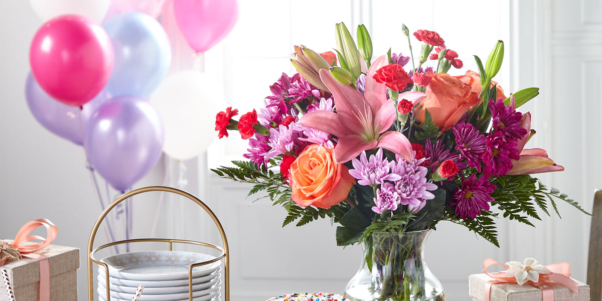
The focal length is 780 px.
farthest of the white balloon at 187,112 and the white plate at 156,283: white balloon
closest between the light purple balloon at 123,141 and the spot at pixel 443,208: spot at pixel 443,208
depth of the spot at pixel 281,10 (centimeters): 293
